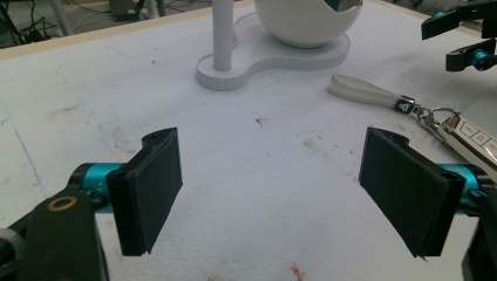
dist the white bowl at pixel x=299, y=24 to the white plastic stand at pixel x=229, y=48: 9.0 centimeters
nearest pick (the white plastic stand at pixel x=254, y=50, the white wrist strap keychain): The white wrist strap keychain
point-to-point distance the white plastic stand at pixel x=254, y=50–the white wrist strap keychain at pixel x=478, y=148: 24.6 centimeters
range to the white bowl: 29.0 centimeters
